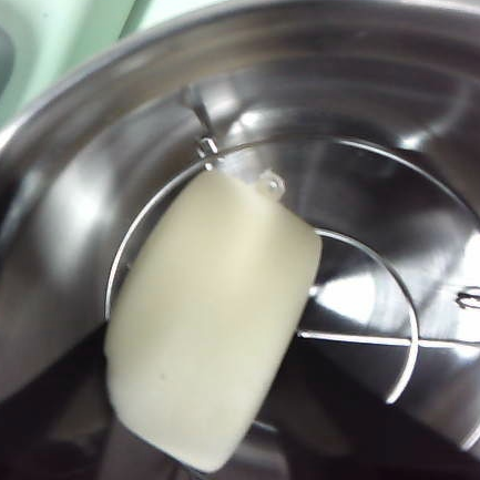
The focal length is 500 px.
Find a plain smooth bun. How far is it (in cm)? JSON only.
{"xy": [210, 326], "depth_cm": 9.1}
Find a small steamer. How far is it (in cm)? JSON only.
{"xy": [39, 236], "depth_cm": 11.8}
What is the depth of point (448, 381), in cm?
14.8
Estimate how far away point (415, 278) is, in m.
0.146
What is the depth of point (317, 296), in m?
0.150
